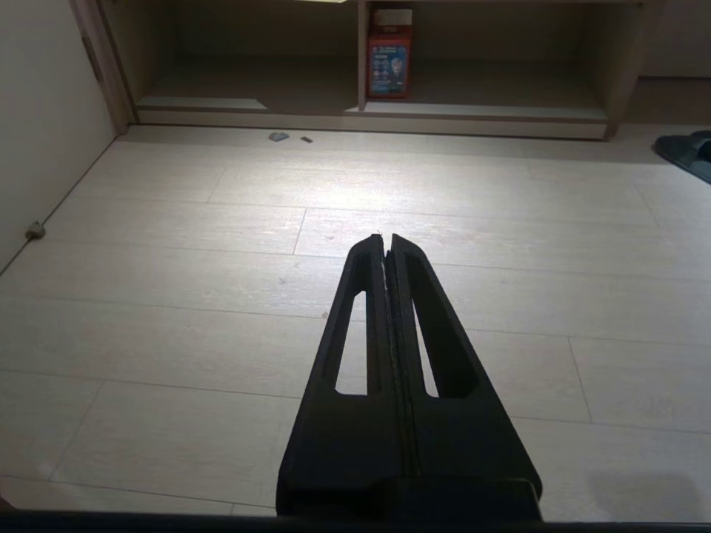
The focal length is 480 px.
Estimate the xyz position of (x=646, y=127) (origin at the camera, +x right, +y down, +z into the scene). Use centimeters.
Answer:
(96.8, -46.2, 161.7)

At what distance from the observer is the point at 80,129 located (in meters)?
1.409

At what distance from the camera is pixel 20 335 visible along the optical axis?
0.999 metres

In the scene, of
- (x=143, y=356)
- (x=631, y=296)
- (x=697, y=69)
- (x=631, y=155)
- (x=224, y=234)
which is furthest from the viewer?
(x=697, y=69)

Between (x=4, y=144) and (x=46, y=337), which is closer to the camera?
(x=46, y=337)

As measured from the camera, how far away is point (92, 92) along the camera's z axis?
1.456 meters

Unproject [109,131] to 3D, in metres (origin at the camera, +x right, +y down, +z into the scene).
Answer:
(-0.801, -0.442, 1.551)

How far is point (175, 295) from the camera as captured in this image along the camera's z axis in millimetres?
1071

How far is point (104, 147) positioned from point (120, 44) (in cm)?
33.2

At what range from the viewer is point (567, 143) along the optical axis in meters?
1.550

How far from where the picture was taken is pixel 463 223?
4.100ft

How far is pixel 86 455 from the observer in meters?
0.812

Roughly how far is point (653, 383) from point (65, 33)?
5.506ft

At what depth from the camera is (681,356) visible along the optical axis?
944 millimetres

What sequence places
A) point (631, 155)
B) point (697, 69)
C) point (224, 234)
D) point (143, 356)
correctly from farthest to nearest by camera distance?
point (697, 69)
point (631, 155)
point (224, 234)
point (143, 356)

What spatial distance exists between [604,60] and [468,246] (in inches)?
35.40

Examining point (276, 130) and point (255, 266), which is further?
point (276, 130)

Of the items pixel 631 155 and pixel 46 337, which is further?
pixel 631 155

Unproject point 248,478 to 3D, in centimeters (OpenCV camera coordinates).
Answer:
(-17.5, 34.7, 77.9)

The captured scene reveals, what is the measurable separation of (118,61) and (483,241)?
1.275m

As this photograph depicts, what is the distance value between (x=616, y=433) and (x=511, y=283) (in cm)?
37.4

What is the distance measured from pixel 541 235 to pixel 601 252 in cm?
14.3

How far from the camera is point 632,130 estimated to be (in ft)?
5.274
